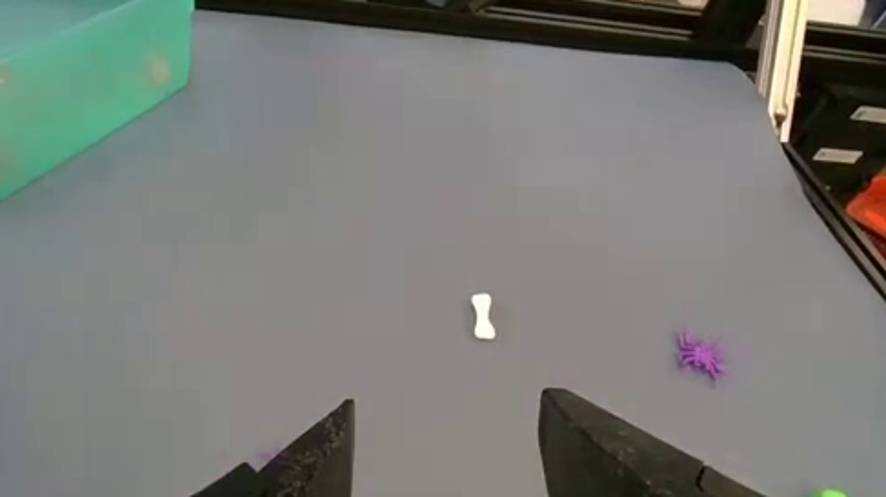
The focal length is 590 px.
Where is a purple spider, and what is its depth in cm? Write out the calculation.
Pixel: (699, 354)
Endpoints: (676, 344), (725, 366)
Span in pixels = √((725 − 676)² + (366 − 344)²) = 54 px
True span ≈ 2.5 cm
Distance from the camera = focal length × true span / span in pixels = 590 × 2.5 / 54 = 27.3 cm
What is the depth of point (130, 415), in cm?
22.7
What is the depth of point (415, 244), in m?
0.308
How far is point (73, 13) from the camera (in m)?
0.397
